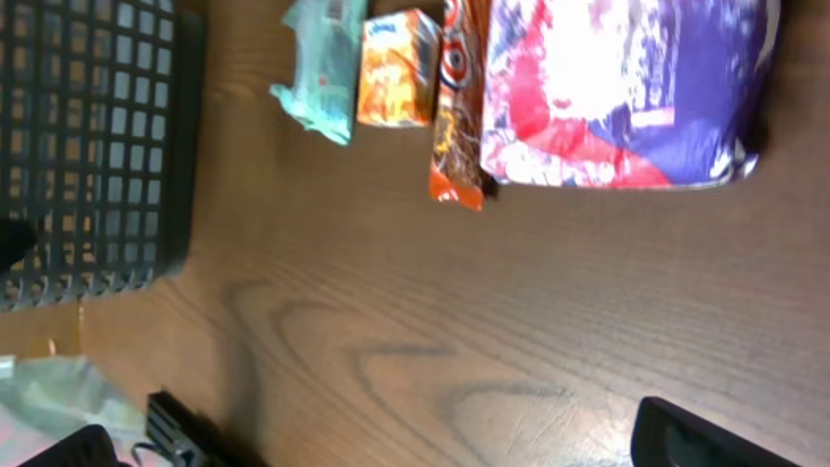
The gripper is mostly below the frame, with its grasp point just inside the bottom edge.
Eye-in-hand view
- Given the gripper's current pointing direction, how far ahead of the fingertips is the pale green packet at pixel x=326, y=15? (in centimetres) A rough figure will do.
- 36cm or so.
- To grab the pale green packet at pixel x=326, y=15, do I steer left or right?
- Left, that's it.
